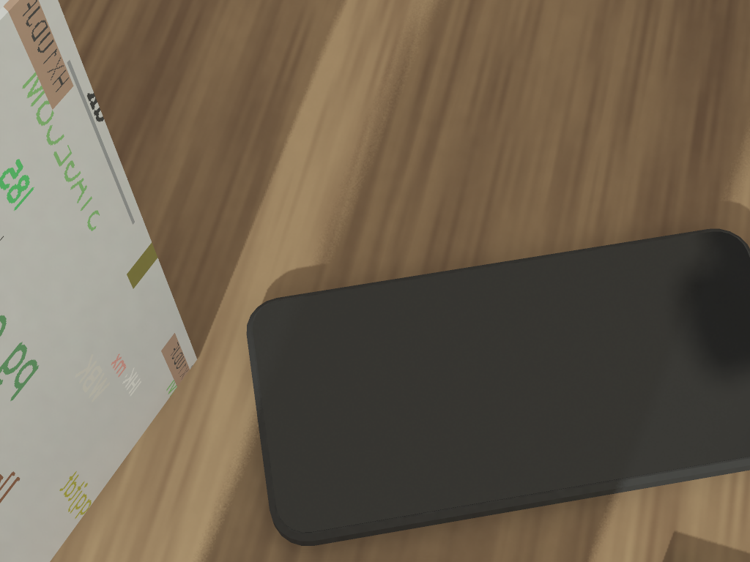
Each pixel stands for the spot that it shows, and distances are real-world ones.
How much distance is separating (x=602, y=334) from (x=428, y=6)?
0.138 m

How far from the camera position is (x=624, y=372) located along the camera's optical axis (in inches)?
12.79

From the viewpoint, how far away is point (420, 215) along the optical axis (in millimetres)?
359

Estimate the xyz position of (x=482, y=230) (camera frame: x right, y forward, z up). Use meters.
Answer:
(0.033, 0.357, 0.016)

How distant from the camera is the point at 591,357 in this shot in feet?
1.073

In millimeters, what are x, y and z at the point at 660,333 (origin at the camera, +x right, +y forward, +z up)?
(82, 330, -15)

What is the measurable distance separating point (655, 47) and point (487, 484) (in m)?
0.168

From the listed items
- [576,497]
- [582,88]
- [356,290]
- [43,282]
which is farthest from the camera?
[582,88]

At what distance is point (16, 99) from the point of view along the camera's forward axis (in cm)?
20.2

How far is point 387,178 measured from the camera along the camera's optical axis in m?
0.366

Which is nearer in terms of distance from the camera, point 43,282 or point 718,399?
point 43,282

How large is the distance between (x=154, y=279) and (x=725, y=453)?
160mm

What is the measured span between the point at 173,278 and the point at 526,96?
130mm

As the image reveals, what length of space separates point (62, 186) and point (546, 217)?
17.4cm

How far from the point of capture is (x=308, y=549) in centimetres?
31.1

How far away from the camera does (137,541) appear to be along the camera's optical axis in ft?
1.028

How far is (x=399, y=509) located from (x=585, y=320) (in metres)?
0.078

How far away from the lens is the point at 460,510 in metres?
0.308

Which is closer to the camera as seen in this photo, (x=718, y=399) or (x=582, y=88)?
(x=718, y=399)

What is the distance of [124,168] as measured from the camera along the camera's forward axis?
14.54 inches

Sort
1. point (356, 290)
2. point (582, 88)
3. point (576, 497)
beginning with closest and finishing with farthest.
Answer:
1. point (576, 497)
2. point (356, 290)
3. point (582, 88)

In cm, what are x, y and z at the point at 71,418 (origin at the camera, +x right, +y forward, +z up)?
(-7.4, 28.1, -3.4)
